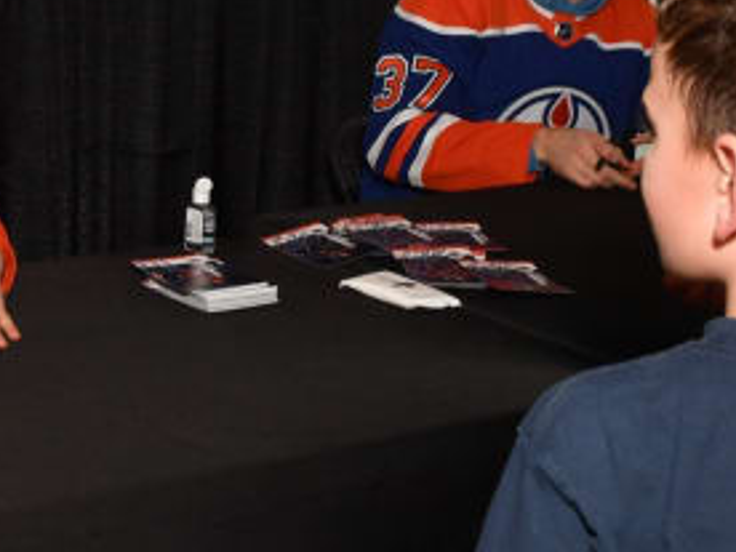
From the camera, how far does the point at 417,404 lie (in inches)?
67.9

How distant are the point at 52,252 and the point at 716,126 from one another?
2728 millimetres

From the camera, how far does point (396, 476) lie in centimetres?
164

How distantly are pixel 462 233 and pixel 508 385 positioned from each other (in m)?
0.70

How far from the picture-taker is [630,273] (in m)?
2.35

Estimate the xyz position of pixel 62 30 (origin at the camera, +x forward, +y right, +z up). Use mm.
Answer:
(3395, -729, 587)

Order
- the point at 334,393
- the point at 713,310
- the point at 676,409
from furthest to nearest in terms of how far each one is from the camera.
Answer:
the point at 713,310, the point at 334,393, the point at 676,409

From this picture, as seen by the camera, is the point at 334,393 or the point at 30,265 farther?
the point at 30,265

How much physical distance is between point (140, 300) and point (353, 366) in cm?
37

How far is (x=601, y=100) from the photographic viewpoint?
11.1 feet

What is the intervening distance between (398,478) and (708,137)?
2.38ft

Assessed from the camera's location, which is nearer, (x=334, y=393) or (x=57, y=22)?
(x=334, y=393)

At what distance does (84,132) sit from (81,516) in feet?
7.34

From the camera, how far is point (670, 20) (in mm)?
1060

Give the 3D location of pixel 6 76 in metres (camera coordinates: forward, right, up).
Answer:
(3.36, -0.85, 0.47)

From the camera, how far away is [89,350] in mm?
1830

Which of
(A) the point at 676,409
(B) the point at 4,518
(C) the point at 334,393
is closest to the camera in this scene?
(A) the point at 676,409

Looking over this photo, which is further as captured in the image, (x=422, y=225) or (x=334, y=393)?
(x=422, y=225)

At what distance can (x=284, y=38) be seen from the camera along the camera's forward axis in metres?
3.84

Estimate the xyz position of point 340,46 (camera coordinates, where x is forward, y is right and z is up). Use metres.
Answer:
(3.96, -0.08, 0.63)

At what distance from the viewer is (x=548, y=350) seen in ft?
6.42

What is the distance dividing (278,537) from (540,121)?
192 centimetres

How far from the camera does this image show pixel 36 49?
3359 millimetres
